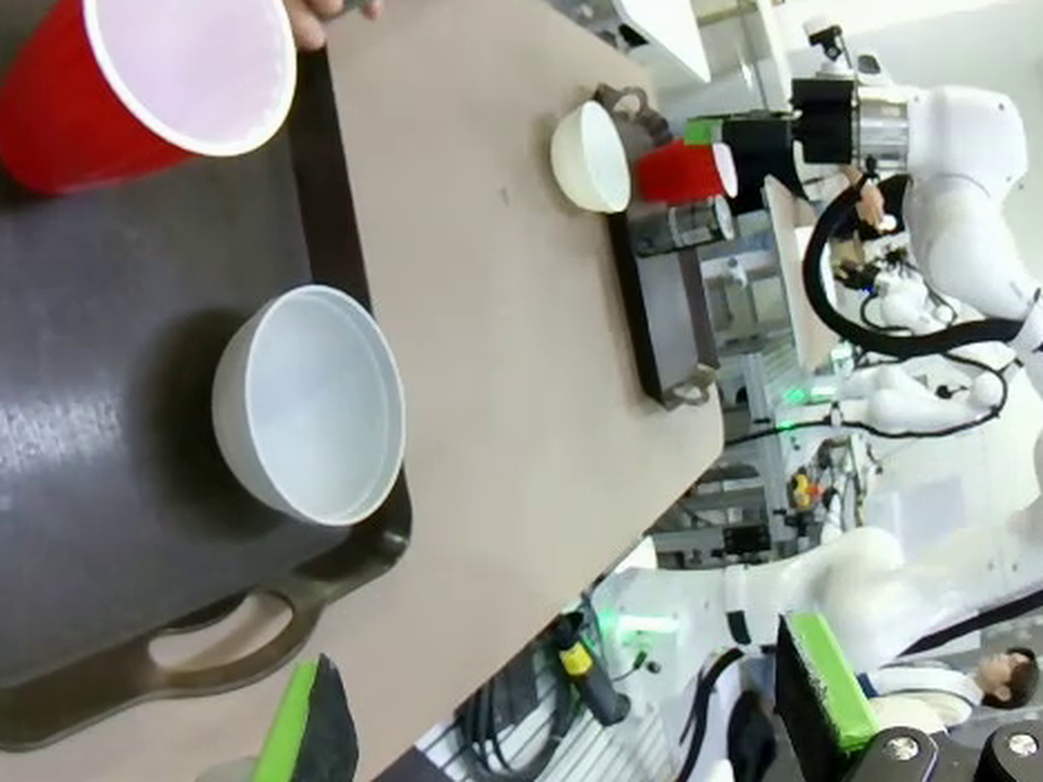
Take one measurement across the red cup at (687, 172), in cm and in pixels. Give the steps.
True size ≈ 7.5 cm
Opposite edges: (687, 143), (687, 203)
Apparent size = 203 - 143 = 60 px
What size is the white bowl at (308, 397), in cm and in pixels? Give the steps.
True size ≈ 11.7 cm
Opposite edges: (308, 286), (308, 522)
Apparent size = 522 - 286 = 236 px
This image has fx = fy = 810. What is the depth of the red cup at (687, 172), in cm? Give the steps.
Depth = focal length * true size / apparent size = 810 * 7.5 / 60 = 101.2 cm
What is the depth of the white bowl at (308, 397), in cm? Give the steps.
Depth = focal length * true size / apparent size = 810 * 11.7 / 236 = 40.2 cm
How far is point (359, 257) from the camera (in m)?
0.464
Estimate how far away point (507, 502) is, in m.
0.647
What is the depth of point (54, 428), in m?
0.308
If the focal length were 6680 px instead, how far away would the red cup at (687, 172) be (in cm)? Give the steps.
Depth = focal length * true size / apparent size = 6680 * 7.5 / 60 = 835.0 cm
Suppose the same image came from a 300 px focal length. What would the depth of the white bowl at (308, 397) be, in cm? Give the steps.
Depth = focal length * true size / apparent size = 300 * 11.7 / 236 = 14.9 cm
